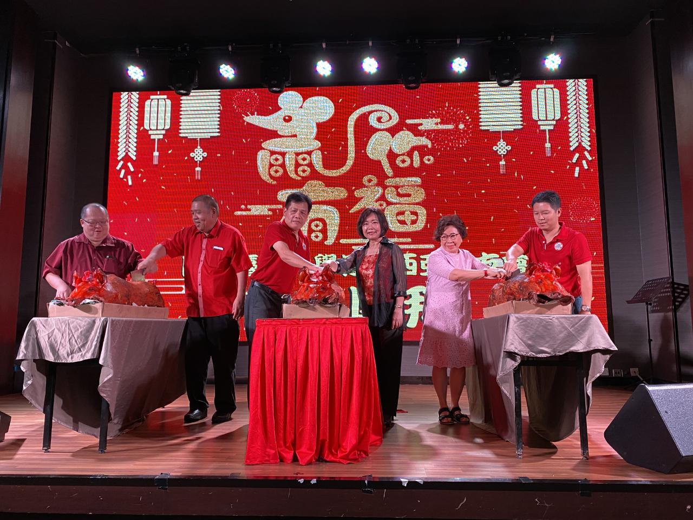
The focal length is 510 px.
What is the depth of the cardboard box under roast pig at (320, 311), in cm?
272.3
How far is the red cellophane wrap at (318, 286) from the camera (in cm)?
278.1
